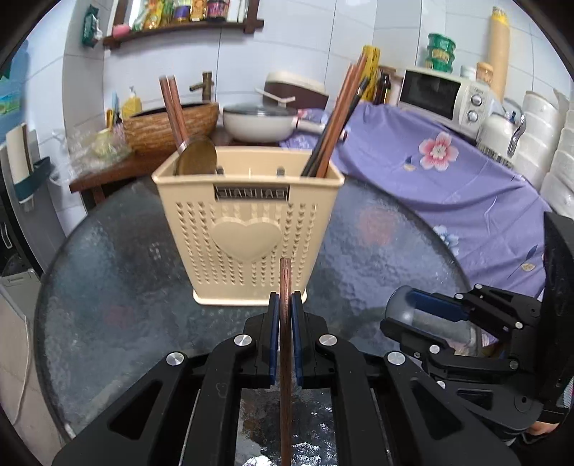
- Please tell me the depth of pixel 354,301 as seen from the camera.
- Somewhere near 0.264 m.
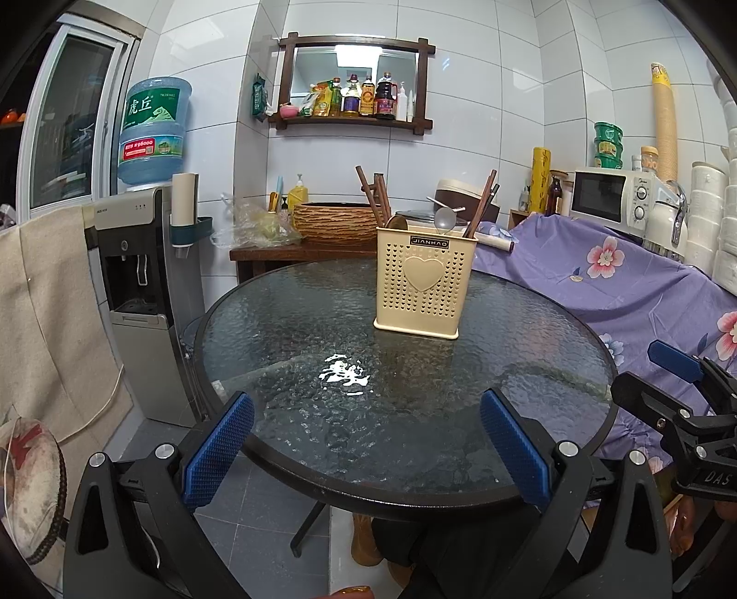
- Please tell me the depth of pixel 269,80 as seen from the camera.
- Somewhere near 0.943 m.
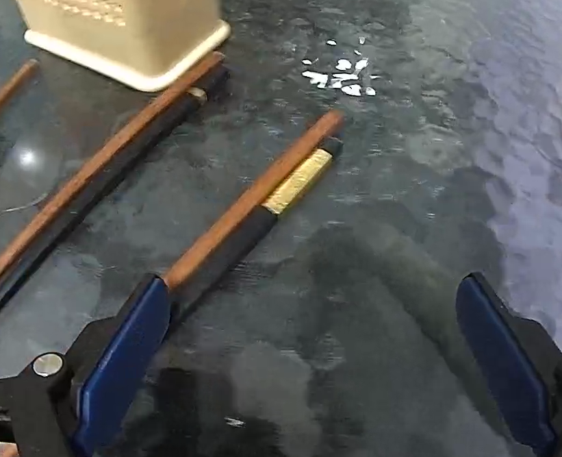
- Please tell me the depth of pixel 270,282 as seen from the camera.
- Somewhere near 0.142 m.
